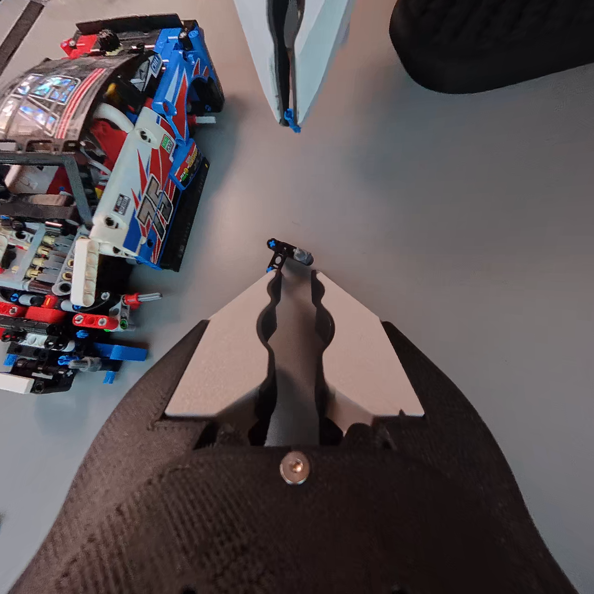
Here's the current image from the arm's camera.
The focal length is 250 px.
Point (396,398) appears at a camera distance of 7cm.
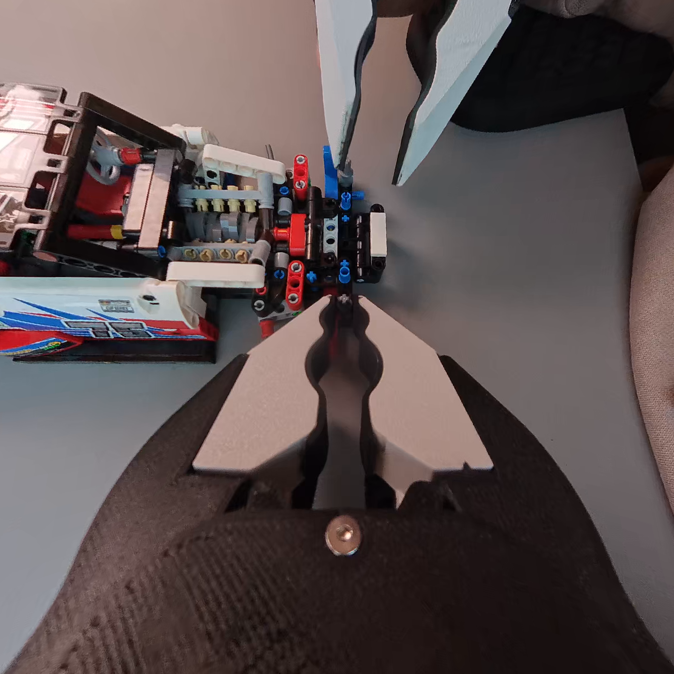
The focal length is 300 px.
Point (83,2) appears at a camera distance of 23cm.
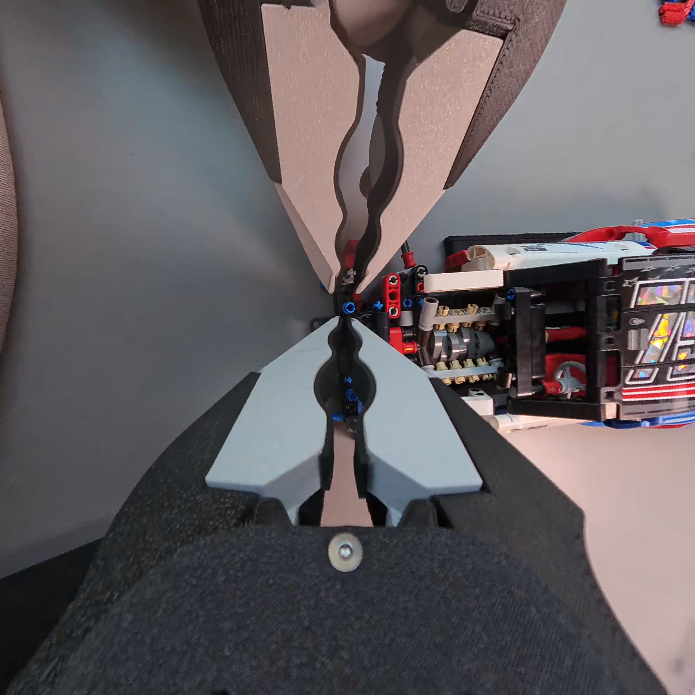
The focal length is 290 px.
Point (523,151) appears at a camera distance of 19cm.
